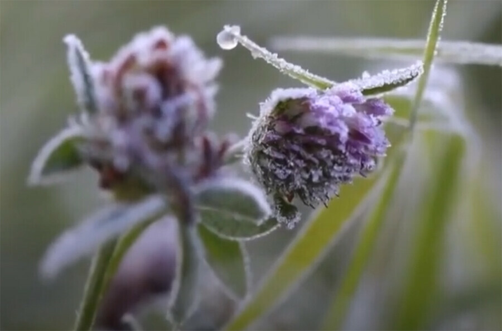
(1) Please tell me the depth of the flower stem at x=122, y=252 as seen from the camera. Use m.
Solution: Maybe 0.236 m.
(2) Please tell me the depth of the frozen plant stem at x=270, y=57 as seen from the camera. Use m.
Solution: Maybe 0.217 m.
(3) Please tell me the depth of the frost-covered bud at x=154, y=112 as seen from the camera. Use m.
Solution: Maybe 0.241 m.
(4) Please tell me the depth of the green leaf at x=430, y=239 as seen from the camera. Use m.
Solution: Maybe 0.297 m.
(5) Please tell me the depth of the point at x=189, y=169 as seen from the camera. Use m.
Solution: Maybe 0.243 m.
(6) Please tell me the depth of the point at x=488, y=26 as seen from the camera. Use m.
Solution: Maybe 0.366 m.
